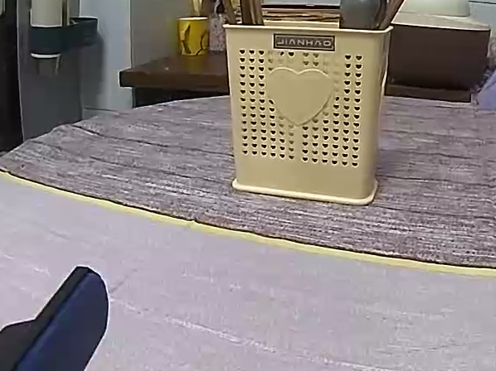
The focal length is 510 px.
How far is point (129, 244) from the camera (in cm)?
36.5
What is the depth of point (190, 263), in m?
0.342
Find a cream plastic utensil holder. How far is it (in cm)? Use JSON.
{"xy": [307, 89], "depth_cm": 43.1}
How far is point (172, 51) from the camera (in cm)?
139.4
